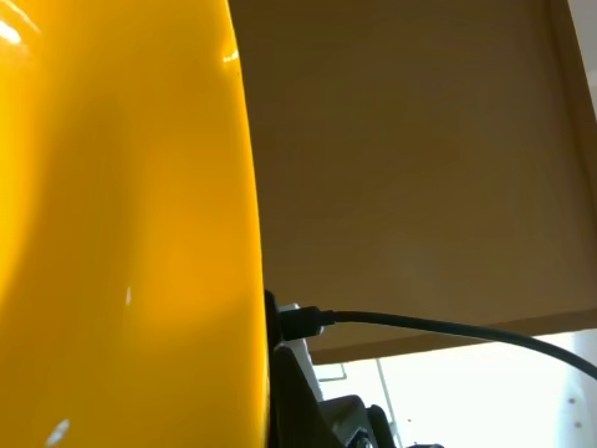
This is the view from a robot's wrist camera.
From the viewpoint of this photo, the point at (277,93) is 0.717 m away.
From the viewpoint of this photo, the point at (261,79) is 0.722 m away.
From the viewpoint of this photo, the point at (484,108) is 0.650 m away.
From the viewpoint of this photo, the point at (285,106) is 0.715 m away.
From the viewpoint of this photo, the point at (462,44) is 0.655 m away.
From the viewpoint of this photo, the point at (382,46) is 0.680 m away.
